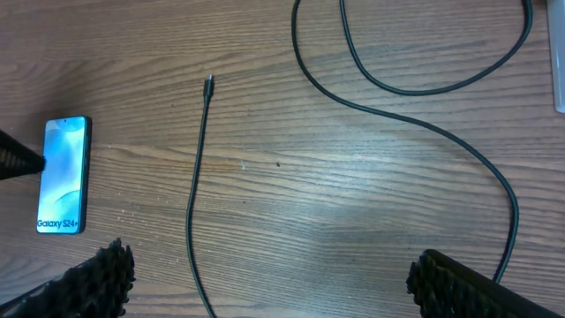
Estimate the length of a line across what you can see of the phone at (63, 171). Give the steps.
Actual span ≈ 15.5 cm
Edge pixels: (60, 233), (67, 117)
Span in pixels = √((67 − 60)² + (233 − 117)²) = 116 px
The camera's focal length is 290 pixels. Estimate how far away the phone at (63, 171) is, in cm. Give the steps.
Distance = focal length × actual span ÷ span in pixels = 290 × 15.5 ÷ 116 = 38.8 cm
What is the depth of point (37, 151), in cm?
41.1
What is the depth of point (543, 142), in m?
0.257
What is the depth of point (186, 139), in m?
0.350
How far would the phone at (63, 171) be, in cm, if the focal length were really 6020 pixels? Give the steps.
Distance = focal length × actual span ÷ span in pixels = 6020 × 15.5 ÷ 116 = 804.4 cm
